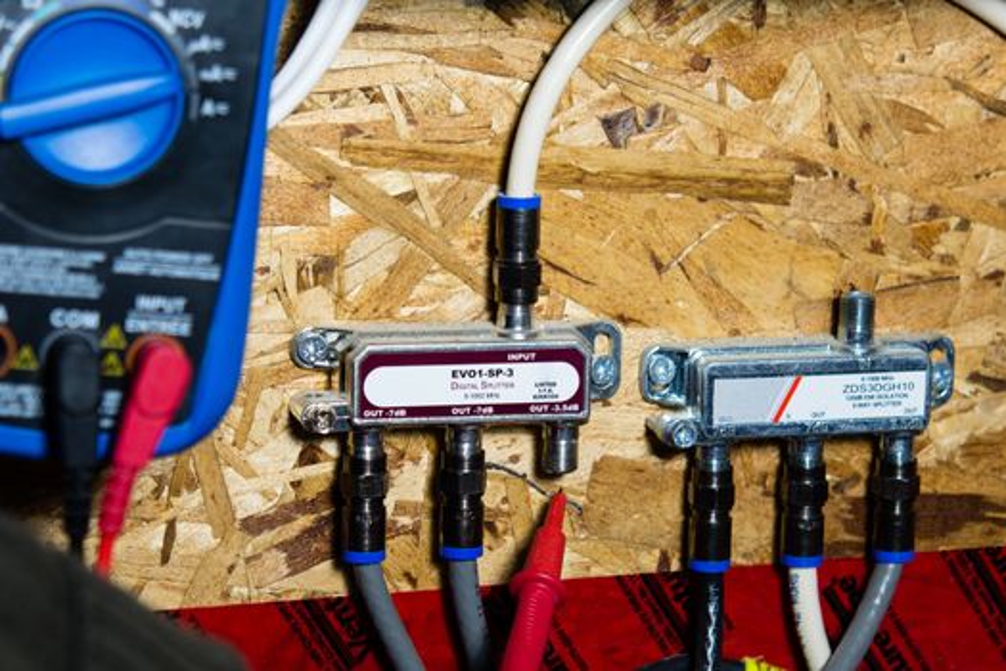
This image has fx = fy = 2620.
End to end, the splitter label near 472,384 spans about 5.5 cm.
